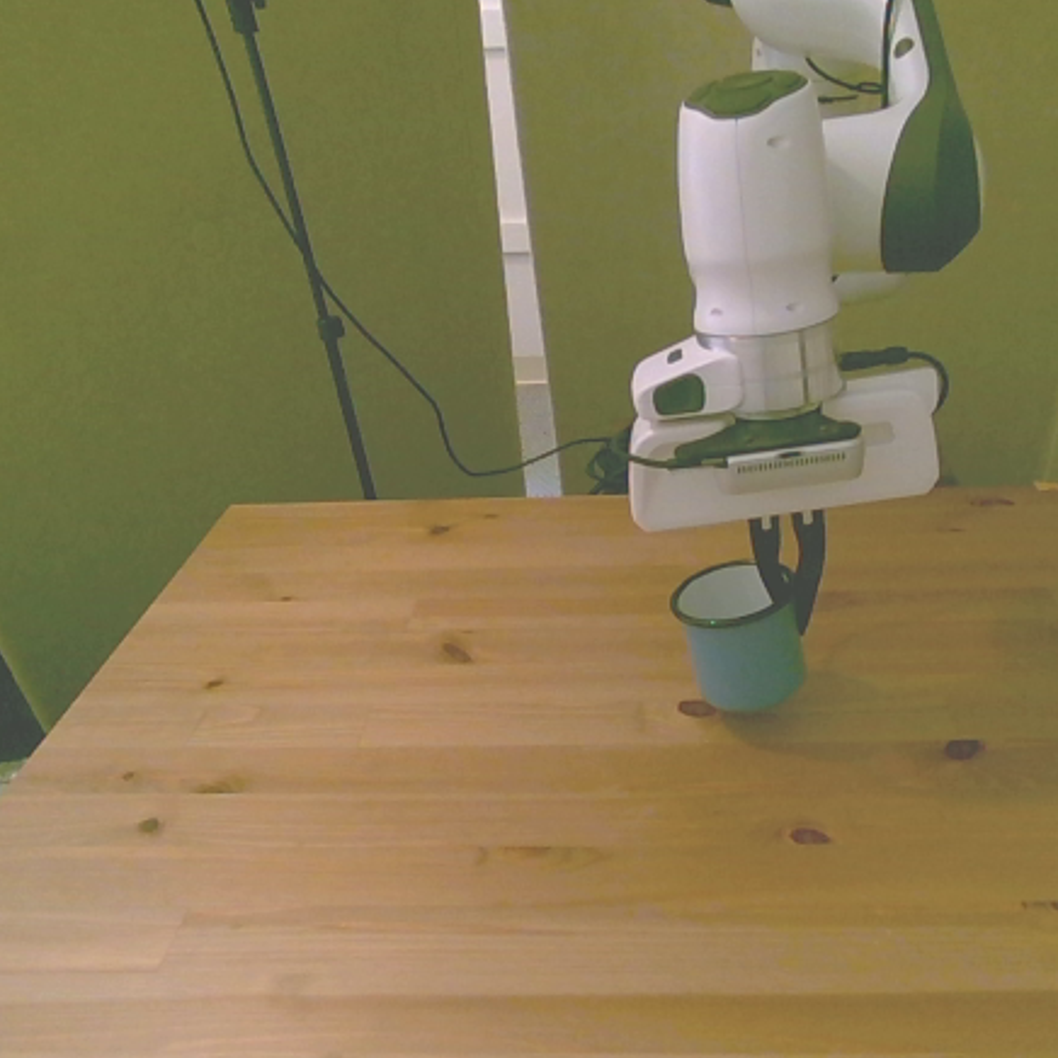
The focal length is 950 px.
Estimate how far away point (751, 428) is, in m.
0.579
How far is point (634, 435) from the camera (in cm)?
58.5
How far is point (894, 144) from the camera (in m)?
0.557
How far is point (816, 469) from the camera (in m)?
0.601
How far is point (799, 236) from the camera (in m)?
0.516
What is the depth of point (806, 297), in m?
0.536
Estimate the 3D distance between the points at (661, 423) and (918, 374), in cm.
16.2
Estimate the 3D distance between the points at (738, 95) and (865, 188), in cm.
10.6
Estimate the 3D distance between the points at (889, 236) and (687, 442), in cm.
17.3
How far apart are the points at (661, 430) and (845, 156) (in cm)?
19.5
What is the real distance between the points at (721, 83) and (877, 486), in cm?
25.3
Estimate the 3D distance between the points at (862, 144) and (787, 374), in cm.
14.9
